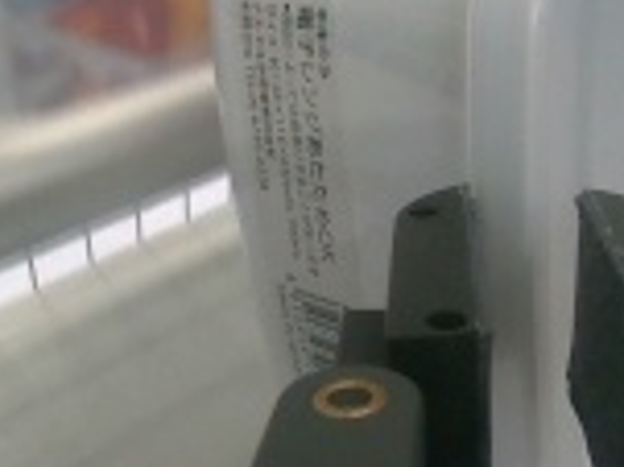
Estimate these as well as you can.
If I'm looking through this camera, how far away is the point at <113, 200>? Measure in cm. A rough figure will do. Number only.

19

how far away is the point at <460, 419> from the camera in this shot
Measure in cm. A rough figure will do. Number only.

9

What's the distance to the point at <76, 336> from the camera position? Measure in cm. A rough figure will do. Number only.

39

Which sits in front relative to the camera, the point at <535, 163> or the point at <270, 26>?

point at <535, 163>

